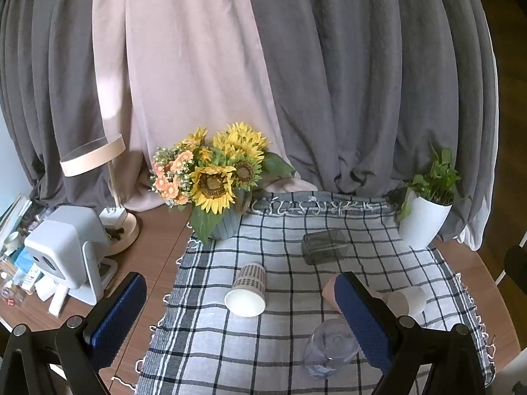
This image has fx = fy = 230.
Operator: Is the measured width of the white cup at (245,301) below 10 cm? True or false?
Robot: True.
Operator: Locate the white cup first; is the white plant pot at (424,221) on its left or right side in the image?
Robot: Right.
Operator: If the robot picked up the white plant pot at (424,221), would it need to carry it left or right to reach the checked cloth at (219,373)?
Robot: Left.
